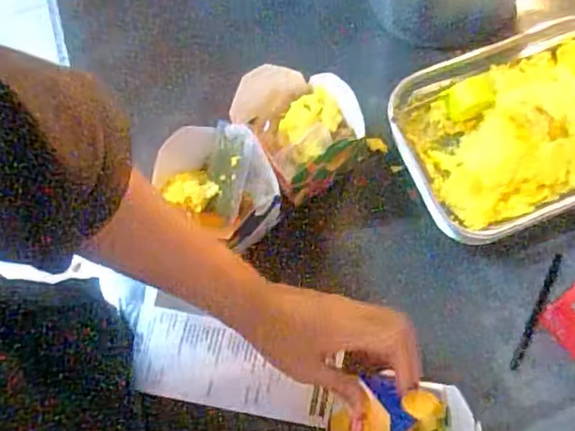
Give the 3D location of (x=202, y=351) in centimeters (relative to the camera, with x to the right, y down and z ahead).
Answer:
(-7.9, 12.9, 58.9)

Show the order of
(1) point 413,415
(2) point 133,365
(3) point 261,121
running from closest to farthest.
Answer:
(1) point 413,415 → (2) point 133,365 → (3) point 261,121

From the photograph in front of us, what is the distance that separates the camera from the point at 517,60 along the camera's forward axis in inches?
26.99

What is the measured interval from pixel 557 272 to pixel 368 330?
246 millimetres

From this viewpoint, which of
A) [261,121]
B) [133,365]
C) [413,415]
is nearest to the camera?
[413,415]

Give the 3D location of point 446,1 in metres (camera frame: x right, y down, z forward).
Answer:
(0.192, -0.257, 0.693)

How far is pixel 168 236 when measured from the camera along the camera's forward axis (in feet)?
1.604

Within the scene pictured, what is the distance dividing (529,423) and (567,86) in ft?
1.200

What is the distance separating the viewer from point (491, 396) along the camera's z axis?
1.957ft

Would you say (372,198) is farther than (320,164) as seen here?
Yes

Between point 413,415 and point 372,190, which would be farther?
point 372,190

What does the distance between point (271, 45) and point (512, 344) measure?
0.547 metres

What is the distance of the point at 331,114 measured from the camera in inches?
26.00

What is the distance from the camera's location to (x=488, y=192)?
638 millimetres

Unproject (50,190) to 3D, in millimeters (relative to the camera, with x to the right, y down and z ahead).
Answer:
(-163, -18, 433)

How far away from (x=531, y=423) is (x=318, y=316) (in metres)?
0.249

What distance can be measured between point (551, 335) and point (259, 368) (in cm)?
29.5

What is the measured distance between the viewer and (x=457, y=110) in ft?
2.222

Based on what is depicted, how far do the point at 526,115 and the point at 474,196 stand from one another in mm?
104

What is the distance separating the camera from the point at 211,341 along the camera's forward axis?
591 mm

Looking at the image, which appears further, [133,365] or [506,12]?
[506,12]

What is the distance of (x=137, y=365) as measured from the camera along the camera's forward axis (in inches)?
23.43

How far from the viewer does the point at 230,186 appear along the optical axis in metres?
0.657
